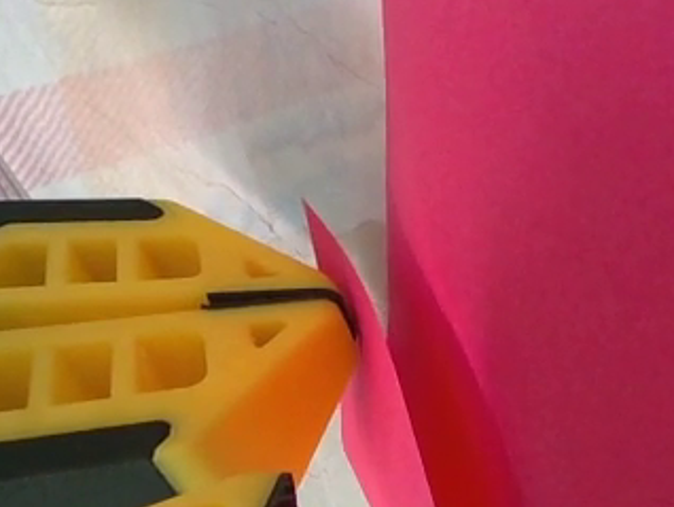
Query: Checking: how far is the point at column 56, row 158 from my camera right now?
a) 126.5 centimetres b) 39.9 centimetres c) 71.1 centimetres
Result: b
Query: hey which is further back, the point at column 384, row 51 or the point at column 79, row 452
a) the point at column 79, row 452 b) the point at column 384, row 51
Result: b
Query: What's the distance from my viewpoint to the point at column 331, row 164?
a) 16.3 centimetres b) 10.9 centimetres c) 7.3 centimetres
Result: a
